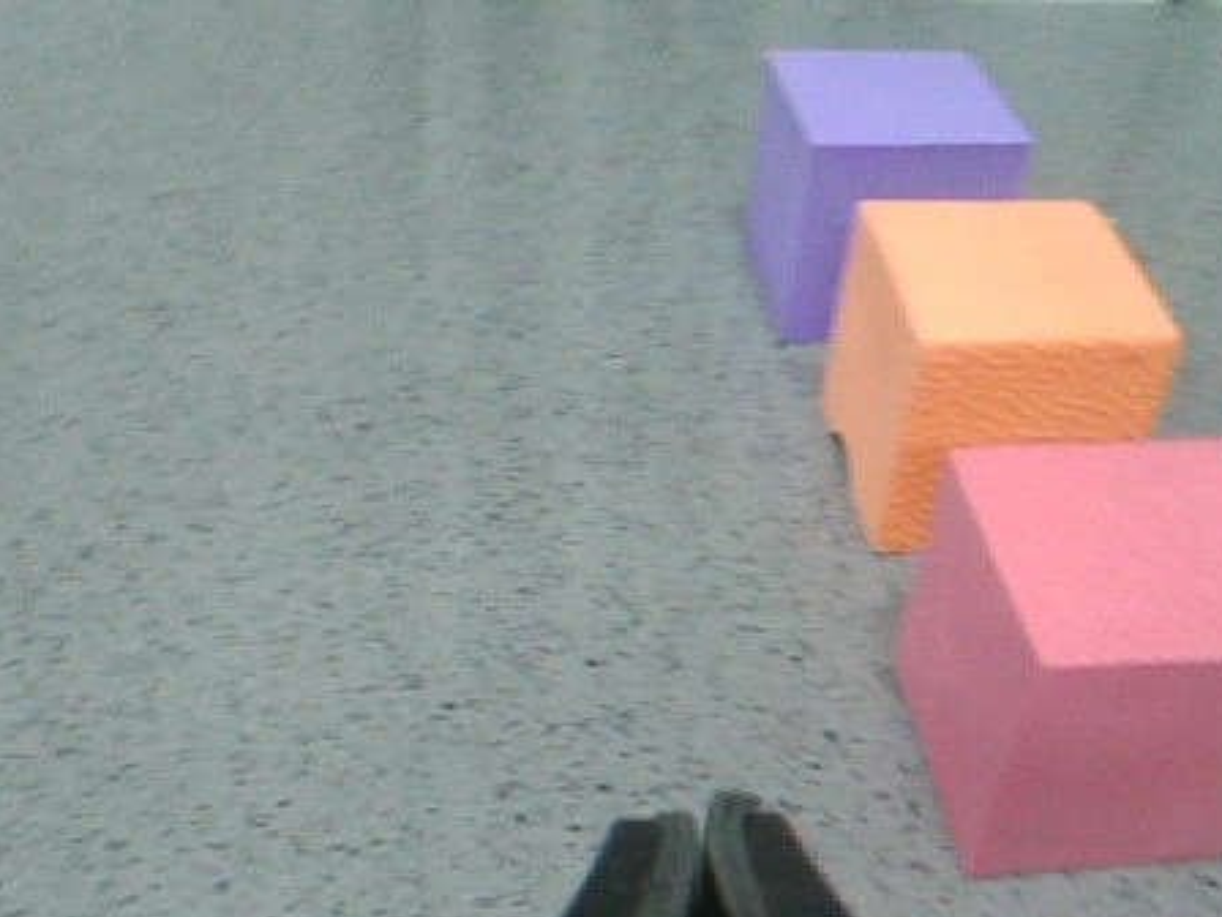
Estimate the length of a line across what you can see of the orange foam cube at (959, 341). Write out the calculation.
Physical size: about 8.2 cm
Opposite edges: (825, 408), (1133, 255)
Size in the image = sqrt((1133 - 825)^2 + (408 - 255)^2) = 344 px
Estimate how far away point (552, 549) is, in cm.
31.1
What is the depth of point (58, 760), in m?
0.257
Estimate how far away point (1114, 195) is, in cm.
46.8
